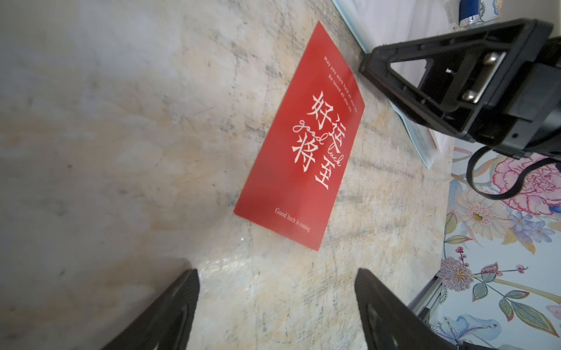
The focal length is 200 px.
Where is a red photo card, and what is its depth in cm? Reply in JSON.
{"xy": [289, 193], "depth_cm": 13.7}
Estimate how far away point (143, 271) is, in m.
0.084
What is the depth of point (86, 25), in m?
0.067
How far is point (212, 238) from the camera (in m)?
0.104
